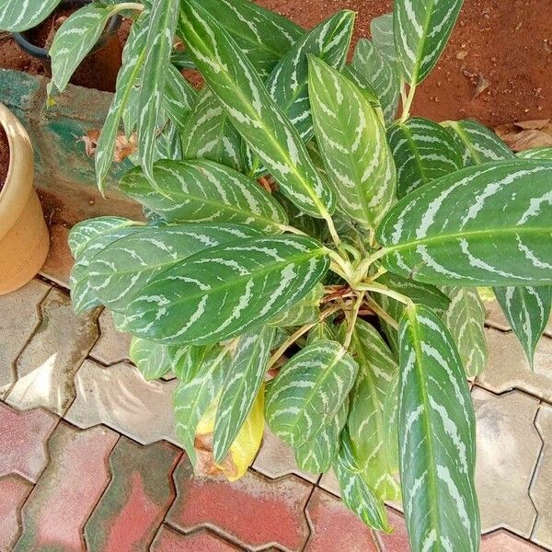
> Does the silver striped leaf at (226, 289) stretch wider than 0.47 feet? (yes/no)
No.
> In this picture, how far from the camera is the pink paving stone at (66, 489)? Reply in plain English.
5.2 feet from the camera.
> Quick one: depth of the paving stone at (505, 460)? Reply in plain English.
Roughly 5.0 feet.
